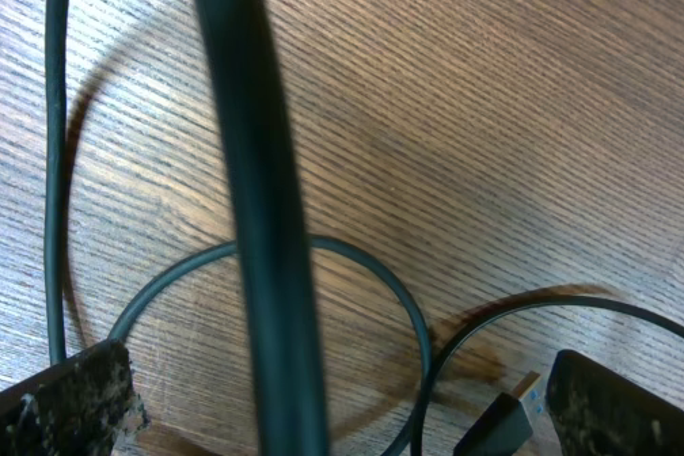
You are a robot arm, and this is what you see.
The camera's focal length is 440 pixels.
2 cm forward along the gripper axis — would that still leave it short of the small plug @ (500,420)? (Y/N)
Y
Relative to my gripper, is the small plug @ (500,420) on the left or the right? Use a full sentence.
Relative to my fingers, the small plug @ (500,420) is on my right.
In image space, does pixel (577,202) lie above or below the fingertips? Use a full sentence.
In the image, pixel (577,202) is above the fingertips.
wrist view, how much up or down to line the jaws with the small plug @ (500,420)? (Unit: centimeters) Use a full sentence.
According to the wrist camera, the small plug @ (500,420) sits relative to the claw's center line at 5.5 cm down.
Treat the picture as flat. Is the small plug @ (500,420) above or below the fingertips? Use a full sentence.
The small plug @ (500,420) appears below the fingertips in the picture.
